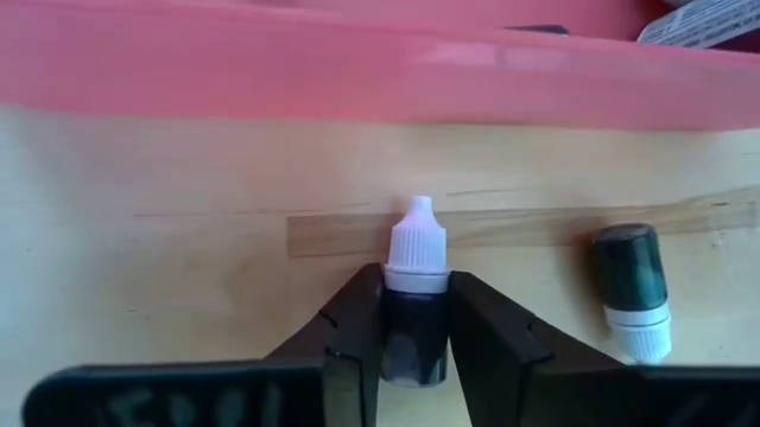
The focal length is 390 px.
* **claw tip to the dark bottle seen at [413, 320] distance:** 20 mm.
